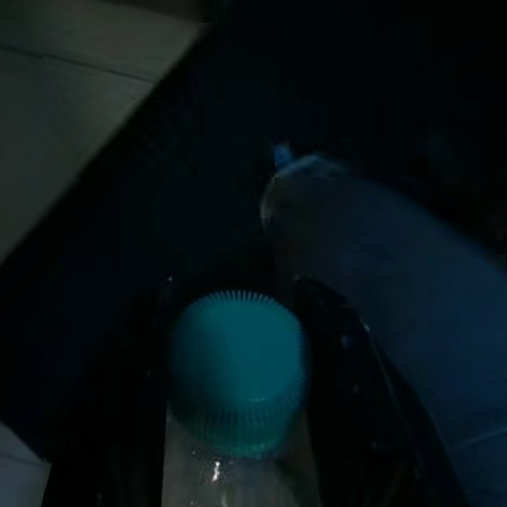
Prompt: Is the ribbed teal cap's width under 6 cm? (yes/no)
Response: Yes

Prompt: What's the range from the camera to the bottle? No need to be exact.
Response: 9 cm

